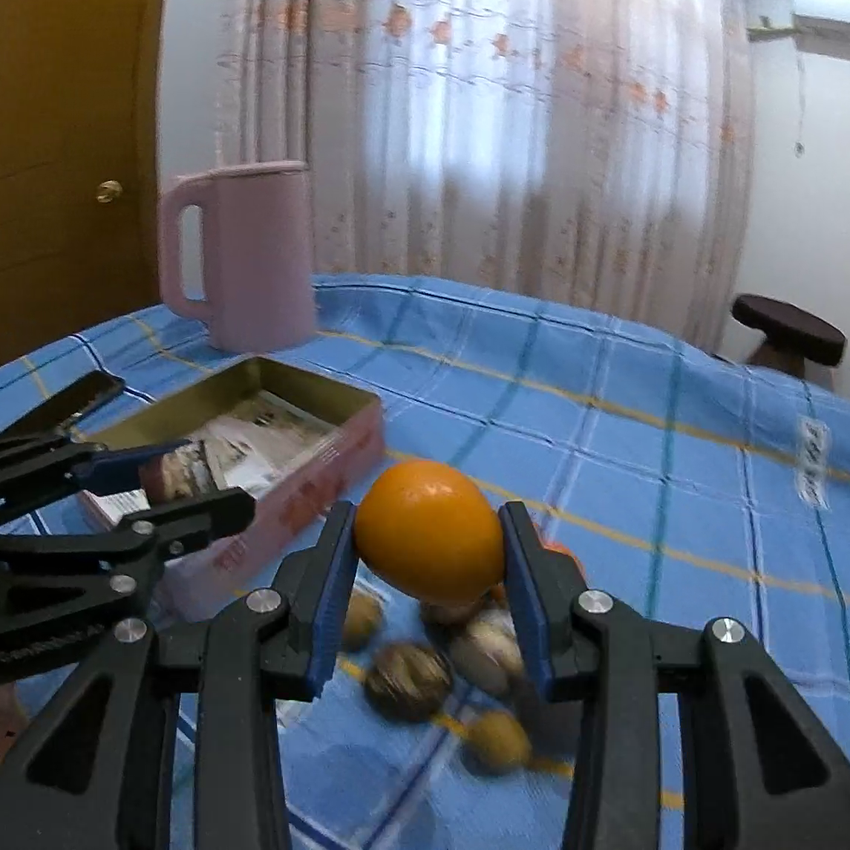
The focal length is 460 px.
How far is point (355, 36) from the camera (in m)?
0.87
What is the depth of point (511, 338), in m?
0.47
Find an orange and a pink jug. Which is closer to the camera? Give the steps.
Orange: pixel (425, 526), depth ≈ 10.0 cm
Pink jug: pixel (256, 208), depth ≈ 43.4 cm
Compare the depths: 10.0 < 43.4
Closer to the camera: orange
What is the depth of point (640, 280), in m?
1.71
